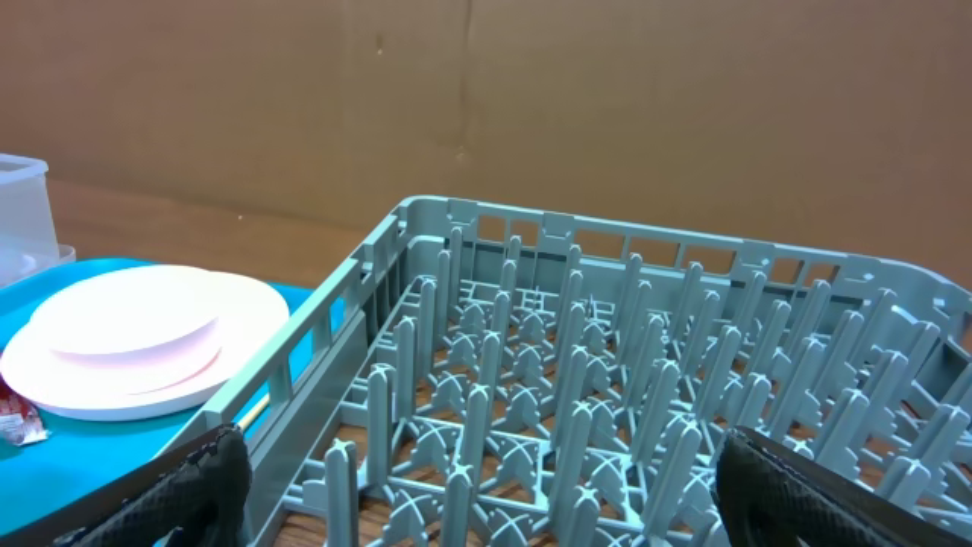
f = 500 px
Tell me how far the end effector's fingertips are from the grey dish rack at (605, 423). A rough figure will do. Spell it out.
Two hundred sixty-one millimetres.
